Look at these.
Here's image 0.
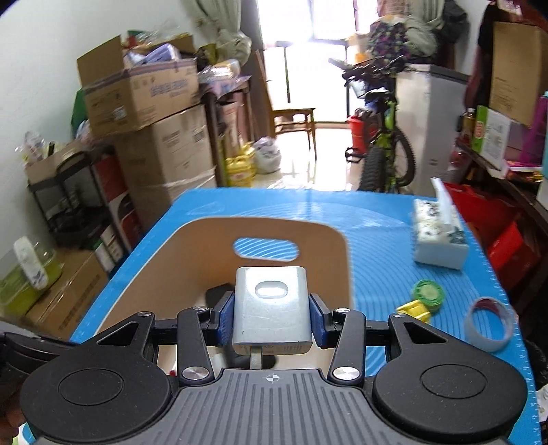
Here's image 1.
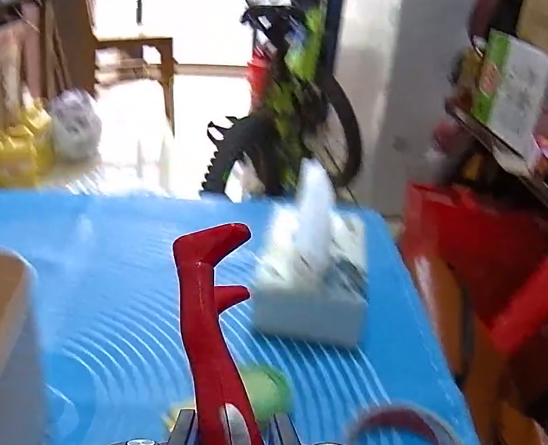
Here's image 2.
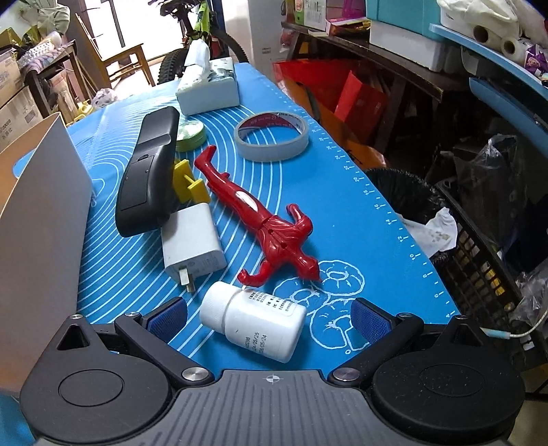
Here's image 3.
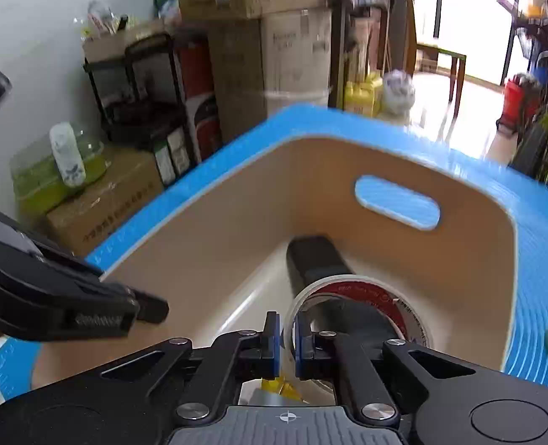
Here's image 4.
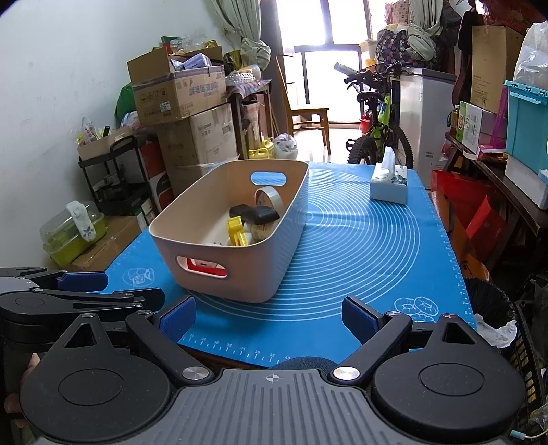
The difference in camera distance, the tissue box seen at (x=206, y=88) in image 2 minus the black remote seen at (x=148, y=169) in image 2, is 13.0 cm.
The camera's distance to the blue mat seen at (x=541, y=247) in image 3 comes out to 30.2 cm.
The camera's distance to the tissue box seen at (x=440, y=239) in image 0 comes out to 33.8 cm.
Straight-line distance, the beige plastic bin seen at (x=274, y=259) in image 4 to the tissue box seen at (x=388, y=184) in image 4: 37.3 cm.
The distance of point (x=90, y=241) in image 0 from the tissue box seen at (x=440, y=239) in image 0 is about 118.9 cm.
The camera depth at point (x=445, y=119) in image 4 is 118.8 cm.
